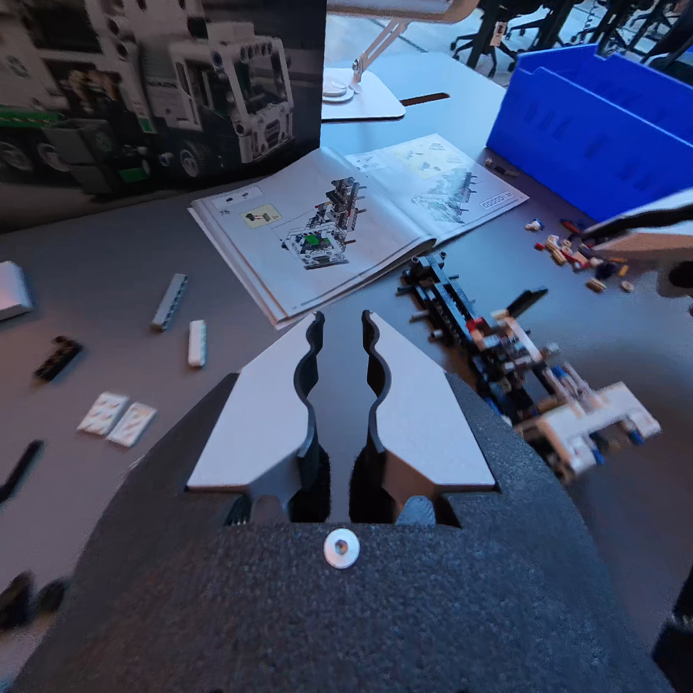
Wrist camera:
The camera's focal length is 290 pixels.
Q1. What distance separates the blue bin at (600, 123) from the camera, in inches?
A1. roughly 13.2 in

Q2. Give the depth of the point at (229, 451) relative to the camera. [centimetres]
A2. roughly 7.0 cm

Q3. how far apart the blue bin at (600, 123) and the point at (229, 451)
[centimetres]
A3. roughly 50.2 cm

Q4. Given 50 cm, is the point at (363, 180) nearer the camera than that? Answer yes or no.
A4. yes

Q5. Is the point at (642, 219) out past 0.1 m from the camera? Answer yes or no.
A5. yes

